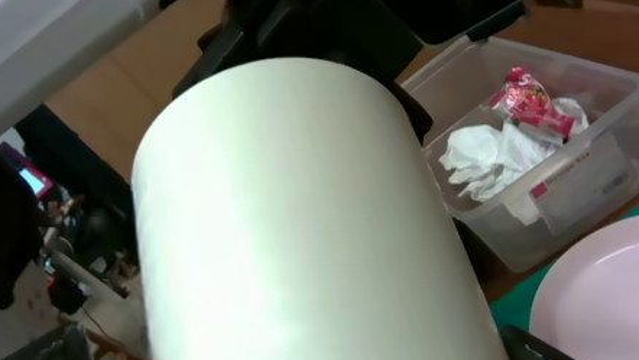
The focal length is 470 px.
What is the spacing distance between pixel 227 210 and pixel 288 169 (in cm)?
1.1

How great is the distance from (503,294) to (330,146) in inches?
16.13

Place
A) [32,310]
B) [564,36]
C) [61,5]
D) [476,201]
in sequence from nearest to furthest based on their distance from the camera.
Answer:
[61,5] → [32,310] → [476,201] → [564,36]

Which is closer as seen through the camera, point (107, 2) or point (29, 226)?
point (107, 2)

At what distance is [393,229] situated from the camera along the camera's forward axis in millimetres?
71

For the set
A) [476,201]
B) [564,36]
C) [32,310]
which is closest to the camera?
[32,310]

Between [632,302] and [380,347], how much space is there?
382mm

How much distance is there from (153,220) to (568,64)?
0.489 m

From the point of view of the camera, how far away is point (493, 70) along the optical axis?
0.648 m

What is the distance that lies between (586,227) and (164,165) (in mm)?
437

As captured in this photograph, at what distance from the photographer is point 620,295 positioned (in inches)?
14.61

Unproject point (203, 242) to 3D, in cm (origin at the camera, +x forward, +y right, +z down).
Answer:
(6.8, -1.7, 0.9)

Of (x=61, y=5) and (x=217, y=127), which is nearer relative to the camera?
(x=217, y=127)

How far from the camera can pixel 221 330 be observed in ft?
0.209

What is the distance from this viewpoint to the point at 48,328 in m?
0.312

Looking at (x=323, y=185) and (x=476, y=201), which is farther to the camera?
(x=476, y=201)

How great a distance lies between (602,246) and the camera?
39.2 centimetres

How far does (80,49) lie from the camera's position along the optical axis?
223mm

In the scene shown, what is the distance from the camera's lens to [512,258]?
0.429m

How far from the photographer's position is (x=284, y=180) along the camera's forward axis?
7.1 cm

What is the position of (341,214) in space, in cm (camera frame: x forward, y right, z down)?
(6.9, 0.3, 0.5)

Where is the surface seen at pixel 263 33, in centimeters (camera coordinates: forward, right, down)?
(16.3, -2.0, -5.1)
